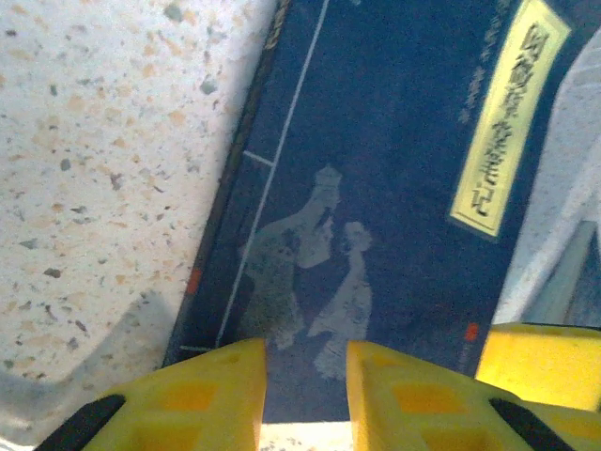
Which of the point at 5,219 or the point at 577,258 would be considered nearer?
the point at 5,219

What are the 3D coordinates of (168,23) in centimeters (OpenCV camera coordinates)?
(-3.0, -4.6, 8.3)

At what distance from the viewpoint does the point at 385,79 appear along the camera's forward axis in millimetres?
110

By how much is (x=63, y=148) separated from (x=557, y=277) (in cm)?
27.3

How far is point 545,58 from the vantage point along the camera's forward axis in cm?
15.2

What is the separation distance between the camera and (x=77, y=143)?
7.5 cm

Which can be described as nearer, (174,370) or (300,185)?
(174,370)

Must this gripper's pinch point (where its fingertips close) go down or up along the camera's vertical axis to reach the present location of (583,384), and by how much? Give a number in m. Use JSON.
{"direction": "down", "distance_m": 0.030}

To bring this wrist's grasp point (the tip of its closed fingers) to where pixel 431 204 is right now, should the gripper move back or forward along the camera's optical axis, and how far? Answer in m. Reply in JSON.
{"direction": "forward", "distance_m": 0.036}

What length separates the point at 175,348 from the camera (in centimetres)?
9.0

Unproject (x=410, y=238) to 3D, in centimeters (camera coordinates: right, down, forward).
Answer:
(3.8, 0.5, 12.5)

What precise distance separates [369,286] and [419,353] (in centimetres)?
4.0

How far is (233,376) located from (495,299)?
5.20 inches

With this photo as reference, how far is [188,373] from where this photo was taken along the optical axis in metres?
0.072

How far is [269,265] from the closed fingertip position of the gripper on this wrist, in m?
0.026

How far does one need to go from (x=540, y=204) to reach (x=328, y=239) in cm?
17.0

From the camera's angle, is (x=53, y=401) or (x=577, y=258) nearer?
(x=53, y=401)

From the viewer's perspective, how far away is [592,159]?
9.94 inches

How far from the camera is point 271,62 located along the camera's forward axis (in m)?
0.092

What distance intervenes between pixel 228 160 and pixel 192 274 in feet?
0.101

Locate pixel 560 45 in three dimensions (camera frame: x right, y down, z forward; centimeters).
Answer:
(11.2, -7.7, 15.6)

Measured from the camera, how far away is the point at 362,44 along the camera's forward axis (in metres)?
0.104

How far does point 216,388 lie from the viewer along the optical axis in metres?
0.067

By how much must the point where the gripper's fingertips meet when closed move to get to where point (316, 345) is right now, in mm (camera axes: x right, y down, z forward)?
(4, 2, 17)

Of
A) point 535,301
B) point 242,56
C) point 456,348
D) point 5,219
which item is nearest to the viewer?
point 5,219

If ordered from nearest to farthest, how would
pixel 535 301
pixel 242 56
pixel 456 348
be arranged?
pixel 242 56 → pixel 456 348 → pixel 535 301

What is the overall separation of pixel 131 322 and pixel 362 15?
102 millimetres
